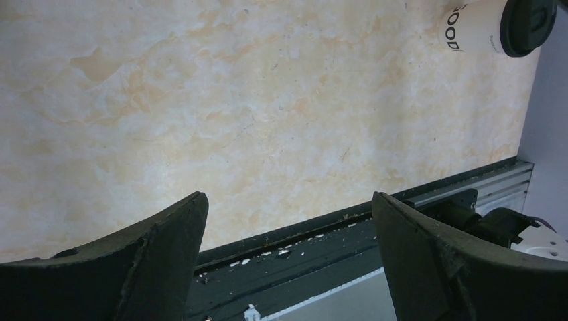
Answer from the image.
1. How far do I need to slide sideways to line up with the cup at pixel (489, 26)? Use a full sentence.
The left/right displacement of the cup at pixel (489, 26) relative to the tool tip is 10.4 inches to the right.
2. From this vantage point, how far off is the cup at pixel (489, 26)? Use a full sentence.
From where the picture was taken, the cup at pixel (489, 26) is about 14.8 inches away.
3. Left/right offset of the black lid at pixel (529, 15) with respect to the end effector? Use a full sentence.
The sideways correction needed to align the end effector with the black lid at pixel (529, 15) is 11.6 inches to the right.
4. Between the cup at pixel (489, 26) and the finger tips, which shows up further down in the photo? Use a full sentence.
In the photo, the finger tips appear further down.
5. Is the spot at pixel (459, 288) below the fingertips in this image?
Yes.
